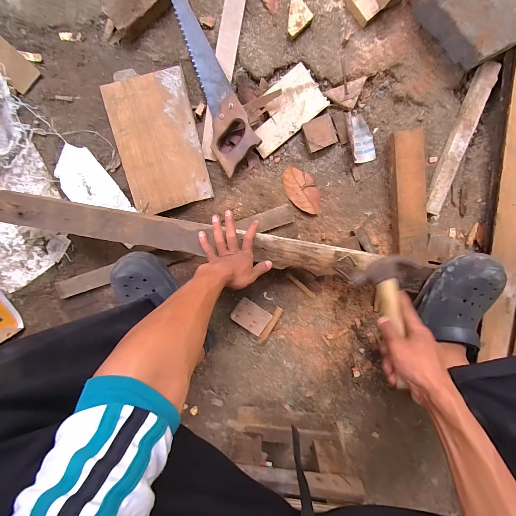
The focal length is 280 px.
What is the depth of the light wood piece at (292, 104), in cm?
58.5
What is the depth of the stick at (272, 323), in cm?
64.7
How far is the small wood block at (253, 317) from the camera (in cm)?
64.0
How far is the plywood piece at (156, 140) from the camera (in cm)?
58.5
